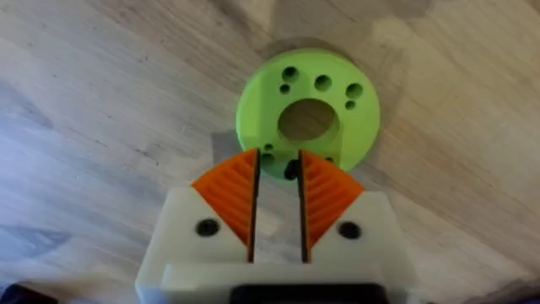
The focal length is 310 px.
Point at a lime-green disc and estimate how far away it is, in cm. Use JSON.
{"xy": [333, 94], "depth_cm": 20.0}
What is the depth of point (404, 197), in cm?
24.1
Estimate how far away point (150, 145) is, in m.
0.217
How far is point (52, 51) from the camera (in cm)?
18.6
